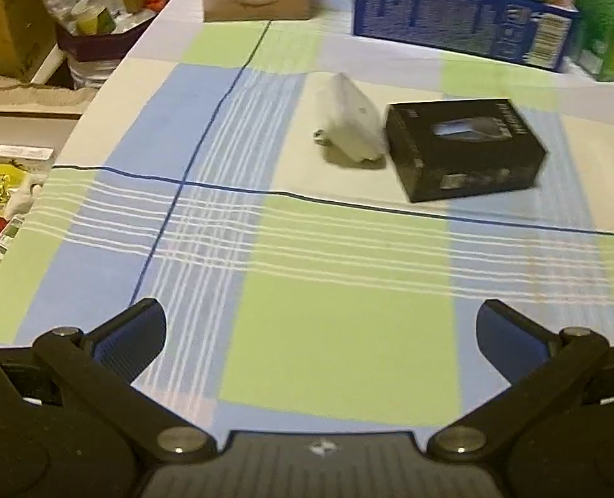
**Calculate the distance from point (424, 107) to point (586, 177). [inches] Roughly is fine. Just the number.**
7

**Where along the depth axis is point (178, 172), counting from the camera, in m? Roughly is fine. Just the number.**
0.38

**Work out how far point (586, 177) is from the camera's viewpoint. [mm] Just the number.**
411

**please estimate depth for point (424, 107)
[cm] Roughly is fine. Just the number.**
38

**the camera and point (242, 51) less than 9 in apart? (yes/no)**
no

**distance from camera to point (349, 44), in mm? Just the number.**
519

